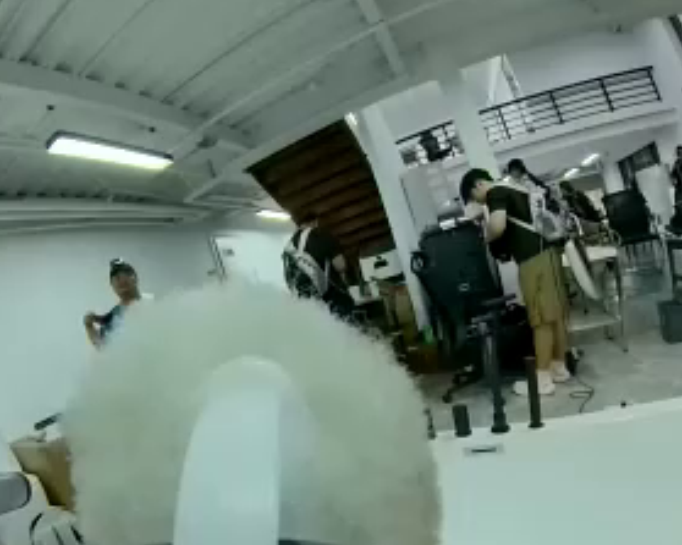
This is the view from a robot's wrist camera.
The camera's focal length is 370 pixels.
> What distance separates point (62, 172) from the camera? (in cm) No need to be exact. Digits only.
275
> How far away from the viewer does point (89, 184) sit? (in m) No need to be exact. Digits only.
3.17
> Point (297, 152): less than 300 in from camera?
Yes
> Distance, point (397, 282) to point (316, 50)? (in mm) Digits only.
2487
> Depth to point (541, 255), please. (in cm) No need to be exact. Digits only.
236
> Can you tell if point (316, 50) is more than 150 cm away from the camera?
Yes
